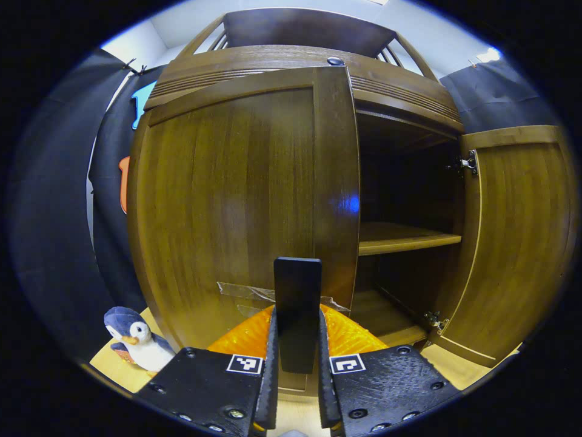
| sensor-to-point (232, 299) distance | 0.17 metres. |
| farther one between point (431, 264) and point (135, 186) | Point (431, 264). |
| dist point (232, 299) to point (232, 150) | 0.16 metres. |
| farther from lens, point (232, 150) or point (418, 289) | Point (418, 289). |
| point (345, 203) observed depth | 0.14 metres. |
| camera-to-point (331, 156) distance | 0.14 metres. |
